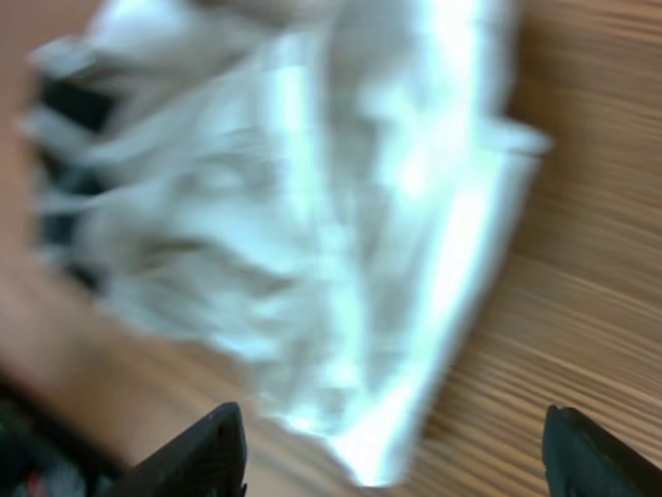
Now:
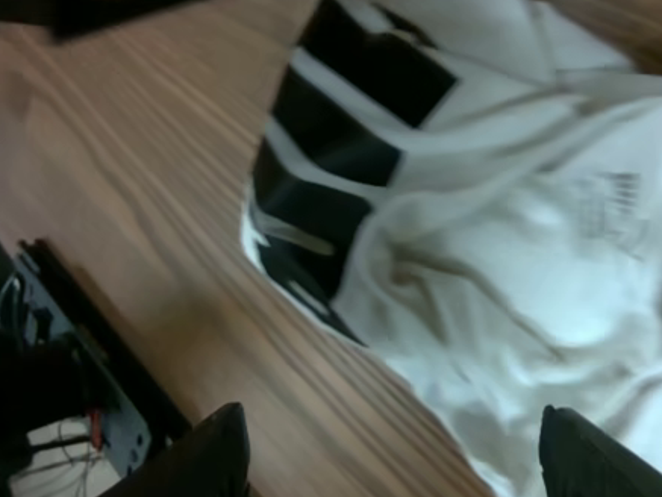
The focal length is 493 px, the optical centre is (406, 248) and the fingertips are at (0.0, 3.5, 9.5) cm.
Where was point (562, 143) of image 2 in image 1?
[205, 117]
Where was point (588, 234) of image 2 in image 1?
[259, 183]
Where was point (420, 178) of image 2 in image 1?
[134, 176]
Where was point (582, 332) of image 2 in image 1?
[282, 263]
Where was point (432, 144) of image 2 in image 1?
[127, 147]
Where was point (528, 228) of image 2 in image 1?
[213, 193]
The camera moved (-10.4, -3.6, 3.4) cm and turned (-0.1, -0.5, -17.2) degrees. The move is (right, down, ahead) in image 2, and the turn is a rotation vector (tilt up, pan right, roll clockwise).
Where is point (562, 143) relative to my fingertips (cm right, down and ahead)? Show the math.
In image 1: (205, 117)
Lens distortion: small
Without the rotation = (205, 117) rotated by (0.1, 0.5, 17.2) degrees = (257, 64)
Disparity in x = 257 - 562 = -305 px
Pixels from centre = 257 - 406 = -149 px
Depth = (focal length * move right - pixels from centre * move ahead) / disparity = (493 * (-10.4) - (-149) * 3.4) / (-305) = (-5127.2 - (-506.6)) / (-305) = -4620.6 / (-305) = 15.1 cm
Right of the camera = (x - centre x) * depth / focal length = (562 - 406) * 15.1 / 493 = 4.8 cm
Down from the camera = (y - centre y) * depth / focal length = (143 - 248) * 15.1 / 493 = -3.2 cm
From the fingertips = (right, down, depth) - fingertips = (4.8, -3.2, 15.1) - (0.0, 3.5, 9.5) = (4.8, -6.7, 5.6) cm
Between the fingers? no
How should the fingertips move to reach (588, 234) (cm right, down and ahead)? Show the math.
In image 1: (259, 183)
Lens distortion: small
Without the rotation = (259, 183) rotated by (0.1, 0.5, 17.2) degrees = (289, 142)
Disparity in x = 289 - 588 = -299 px
Pixels from centre = 289 - 406 = -117 px
Depth = (focal length * move right - pixels from centre * move ahead) / disparity = (493 * (-10.4) - (-117) * 3.4) / (-299) = (-5127.2 - (-397.8)) / (-299) = -4729.4 / (-299) = 15.8 cm
Right of the camera = (x - centre x) * depth / focal length = (588 - 406) * 15.8 / 493 = 5.8 cm
Down from the camera = (y - centre y) * depth / focal length = (234 - 248) * 15.8 / 493 = -0.4 cm
From the fingertips = (right, down, depth) - fingertips = (5.8, -0.4, 15.8) - (0.0, 3.5, 9.5) = (5.8, -3.9, 6.3) cm
Between the fingers? no
